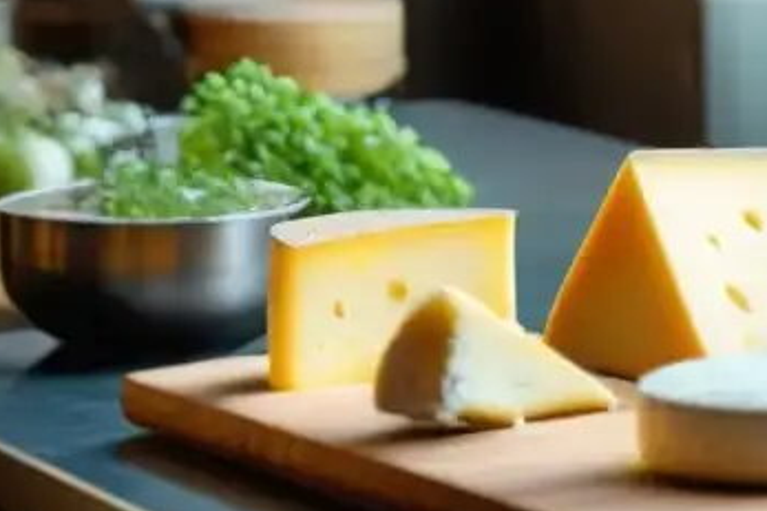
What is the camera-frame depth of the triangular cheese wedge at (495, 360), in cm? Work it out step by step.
Edge pixels: (423, 296), (607, 411)
Real size across the line of sight ≈ 8.0 cm
Size in pixels = √((607 − 423)² + (411 − 296)²) = 217 px
Focal length ≈ 4940 px
Distance = focal length × real size ÷ size in pixels = 4940 × 8.0 ÷ 217 = 182.1 cm
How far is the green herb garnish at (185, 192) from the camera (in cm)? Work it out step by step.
Edge pixels: (93, 189), (257, 189)
Real size across the line of sight ≈ 6.9 cm
Size in pixels = 257 − 93 = 164 px
Distance = focal length × real size ÷ size in pixels = 4940 × 6.9 ÷ 164 = 207.8 cm
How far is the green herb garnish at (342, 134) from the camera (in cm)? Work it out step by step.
Edge pixels: (184, 102), (473, 203)
Real size across the line of sight ≈ 13.8 cm
Size in pixels = √((473 − 184)² + (203 − 102)²) = 306 px
Distance = focal length × real size ÷ size in pixels = 4940 × 13.8 ÷ 306 = 222.8 cm
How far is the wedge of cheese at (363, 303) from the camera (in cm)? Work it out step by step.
Edge pixels: (268, 301), (517, 303)
Real size across the line of sight ≈ 9.8 cm
Size in pixels = √((517 − 268)² + (303 − 301)²) = 249 px
Distance = focal length × real size ÷ size in pixels = 4940 × 9.8 ÷ 249 = 194.4 cm
